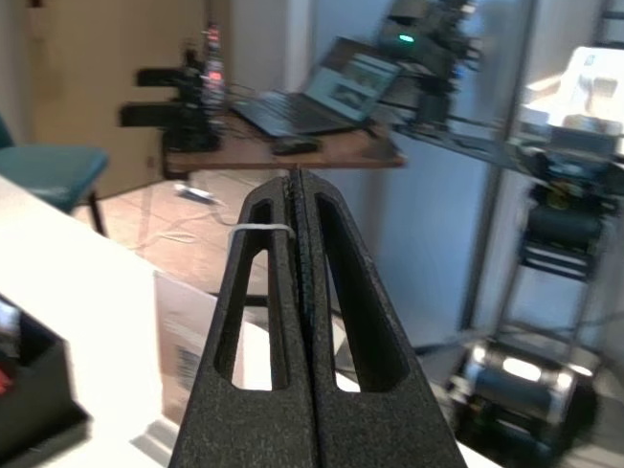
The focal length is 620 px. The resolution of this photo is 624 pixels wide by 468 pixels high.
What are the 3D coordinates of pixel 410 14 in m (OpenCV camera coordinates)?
(0.174, -0.394, 1.129)

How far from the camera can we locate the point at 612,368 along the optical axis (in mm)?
1553

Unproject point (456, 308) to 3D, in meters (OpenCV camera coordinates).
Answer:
(0.386, 0.202, 1.743)

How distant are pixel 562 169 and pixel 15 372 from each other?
0.956 m

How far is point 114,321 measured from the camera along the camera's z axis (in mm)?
674

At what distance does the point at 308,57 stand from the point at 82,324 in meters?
1.383

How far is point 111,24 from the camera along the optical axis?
265.2cm

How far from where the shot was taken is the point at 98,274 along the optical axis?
2.488ft

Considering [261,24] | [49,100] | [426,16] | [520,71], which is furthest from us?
[261,24]

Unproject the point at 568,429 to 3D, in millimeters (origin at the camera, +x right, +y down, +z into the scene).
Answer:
(525, 403, 1353)

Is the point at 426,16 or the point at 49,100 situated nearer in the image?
the point at 426,16

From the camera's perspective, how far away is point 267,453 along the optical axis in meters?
0.073

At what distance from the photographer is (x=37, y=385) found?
0.484 metres

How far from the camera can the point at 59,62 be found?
2555 millimetres

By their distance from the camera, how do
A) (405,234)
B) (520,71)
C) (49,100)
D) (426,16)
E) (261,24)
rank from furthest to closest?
(261,24)
(49,100)
(405,234)
(520,71)
(426,16)

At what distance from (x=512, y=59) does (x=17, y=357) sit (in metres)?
1.306

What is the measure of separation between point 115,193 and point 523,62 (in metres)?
2.091

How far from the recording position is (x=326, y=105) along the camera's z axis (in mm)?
1551

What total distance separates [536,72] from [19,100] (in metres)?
2.034

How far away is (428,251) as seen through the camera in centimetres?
172.8

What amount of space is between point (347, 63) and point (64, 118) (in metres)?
1.630

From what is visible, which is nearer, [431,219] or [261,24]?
[431,219]

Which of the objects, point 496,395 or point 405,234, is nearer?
point 496,395
